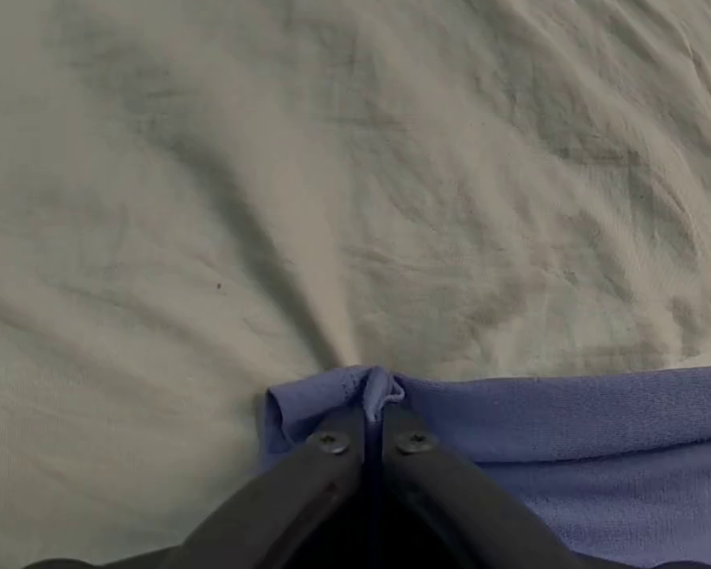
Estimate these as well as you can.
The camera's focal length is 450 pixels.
The distance between the camera and the spot at x=81, y=227 comes out to 13 cm.
From the viewpoint of this photo, the spot at x=346, y=83 is 15 cm away.
From the spot at x=81, y=227 to the spot at x=135, y=28 it is 9 cm.
The distance between the lens and the spot at x=200, y=199 is 13 cm.
The scene depth at the spot at x=1, y=276 is 12 cm.
From the viewpoint of this photo, the spot at x=135, y=28 is 15 cm away.
The distance between the lens and the spot at x=291, y=83 is 14 cm.
